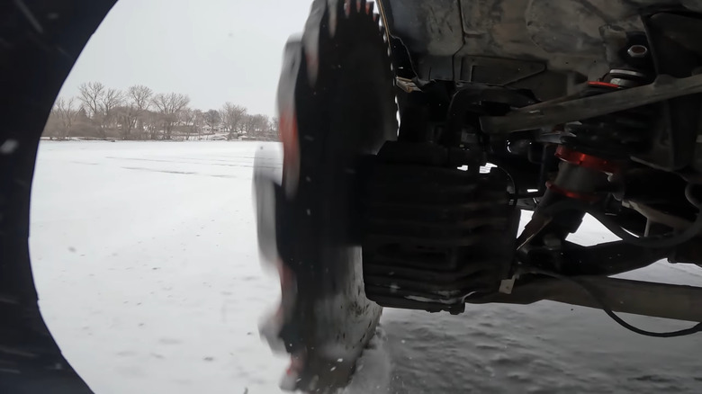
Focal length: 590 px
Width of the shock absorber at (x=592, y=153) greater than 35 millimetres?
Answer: Yes
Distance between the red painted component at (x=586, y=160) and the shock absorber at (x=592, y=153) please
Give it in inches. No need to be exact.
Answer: ~1 inch
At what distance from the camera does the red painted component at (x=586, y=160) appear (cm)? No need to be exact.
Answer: ~77 centimetres
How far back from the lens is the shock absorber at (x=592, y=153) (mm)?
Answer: ~749 millimetres
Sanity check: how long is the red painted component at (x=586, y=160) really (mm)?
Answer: ~84 millimetres
